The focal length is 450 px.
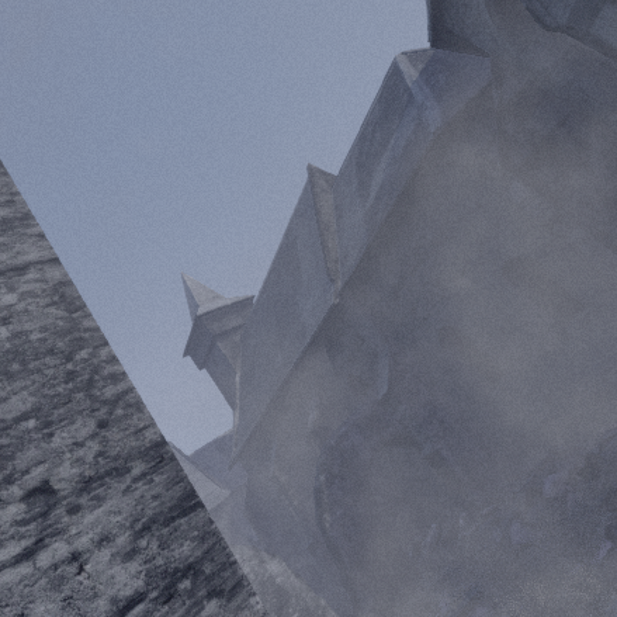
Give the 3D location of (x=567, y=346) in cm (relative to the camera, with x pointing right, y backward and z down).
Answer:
(605, -1078, 82)

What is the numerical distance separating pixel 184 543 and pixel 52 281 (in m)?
2.90

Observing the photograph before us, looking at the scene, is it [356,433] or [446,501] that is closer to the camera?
[356,433]

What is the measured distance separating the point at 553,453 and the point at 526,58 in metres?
7.58

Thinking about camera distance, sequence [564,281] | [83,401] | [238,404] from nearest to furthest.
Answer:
[83,401] → [564,281] → [238,404]

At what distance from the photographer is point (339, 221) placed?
16.9 meters

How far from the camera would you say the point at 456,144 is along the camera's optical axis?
10.8 m

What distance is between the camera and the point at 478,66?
11.3 metres

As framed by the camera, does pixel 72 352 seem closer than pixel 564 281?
Yes

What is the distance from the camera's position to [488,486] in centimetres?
1235

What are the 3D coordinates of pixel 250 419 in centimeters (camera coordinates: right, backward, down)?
(-282, -2269, 527)

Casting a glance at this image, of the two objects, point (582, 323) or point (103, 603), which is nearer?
point (103, 603)

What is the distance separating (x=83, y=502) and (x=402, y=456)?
1313 centimetres

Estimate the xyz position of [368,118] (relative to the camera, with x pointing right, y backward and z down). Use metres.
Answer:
(2.27, -16.14, -7.15)

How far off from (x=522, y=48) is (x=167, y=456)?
749cm

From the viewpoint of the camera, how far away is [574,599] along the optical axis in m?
5.83

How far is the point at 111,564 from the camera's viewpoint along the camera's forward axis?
11.6 feet

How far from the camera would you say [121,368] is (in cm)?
444

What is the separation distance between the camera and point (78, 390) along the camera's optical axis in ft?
13.7

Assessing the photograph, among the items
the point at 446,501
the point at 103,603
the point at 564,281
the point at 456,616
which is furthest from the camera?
the point at 446,501

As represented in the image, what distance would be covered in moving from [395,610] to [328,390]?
7.31 m

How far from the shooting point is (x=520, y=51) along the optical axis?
6.67 m

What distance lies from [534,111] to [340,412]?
1238 cm
